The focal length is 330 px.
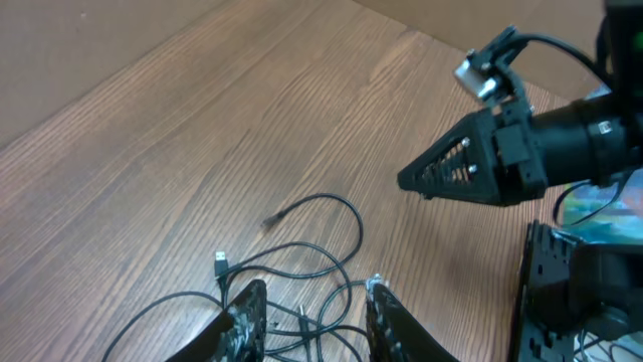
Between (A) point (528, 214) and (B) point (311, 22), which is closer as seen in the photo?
(A) point (528, 214)

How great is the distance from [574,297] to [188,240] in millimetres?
463

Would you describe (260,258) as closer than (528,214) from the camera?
Yes

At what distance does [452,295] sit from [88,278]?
1.556ft

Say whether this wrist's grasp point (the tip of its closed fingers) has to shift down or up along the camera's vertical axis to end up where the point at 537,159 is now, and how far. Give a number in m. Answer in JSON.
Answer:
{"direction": "up", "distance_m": 0.049}

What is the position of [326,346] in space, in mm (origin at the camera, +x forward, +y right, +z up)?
(398, 4, -201)

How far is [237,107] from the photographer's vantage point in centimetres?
57.5

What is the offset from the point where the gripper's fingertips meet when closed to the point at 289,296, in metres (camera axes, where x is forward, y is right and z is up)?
(0.326, -0.042, -0.114)

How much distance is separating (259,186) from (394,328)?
1.452 ft

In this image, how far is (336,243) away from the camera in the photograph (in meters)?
0.470

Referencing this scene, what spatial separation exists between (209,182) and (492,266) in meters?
0.447

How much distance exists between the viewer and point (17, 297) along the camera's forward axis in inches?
14.56

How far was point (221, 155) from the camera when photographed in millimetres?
516

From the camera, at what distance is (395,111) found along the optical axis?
25.10 inches

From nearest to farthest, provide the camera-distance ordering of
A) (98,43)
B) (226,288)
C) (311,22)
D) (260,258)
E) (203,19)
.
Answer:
(226,288)
(260,258)
(98,43)
(203,19)
(311,22)

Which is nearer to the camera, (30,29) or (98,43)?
(30,29)

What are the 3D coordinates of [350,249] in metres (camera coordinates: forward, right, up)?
(0.469, 0.039, -0.097)

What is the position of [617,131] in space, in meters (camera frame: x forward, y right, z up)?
(0.214, 0.195, 0.034)

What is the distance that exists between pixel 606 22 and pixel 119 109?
23.83 inches

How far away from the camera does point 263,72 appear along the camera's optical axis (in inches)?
24.88

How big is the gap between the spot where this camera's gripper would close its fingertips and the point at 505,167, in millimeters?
197

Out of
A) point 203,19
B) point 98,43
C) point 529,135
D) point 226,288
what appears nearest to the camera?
point 529,135

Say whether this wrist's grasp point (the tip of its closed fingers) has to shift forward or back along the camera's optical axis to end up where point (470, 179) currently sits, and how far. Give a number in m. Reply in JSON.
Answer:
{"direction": "forward", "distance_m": 0.152}

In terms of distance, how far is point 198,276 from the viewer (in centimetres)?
41.4

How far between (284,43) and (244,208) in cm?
39.6

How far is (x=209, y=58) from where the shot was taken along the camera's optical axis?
627 mm

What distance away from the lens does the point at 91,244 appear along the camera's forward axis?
41.3 centimetres
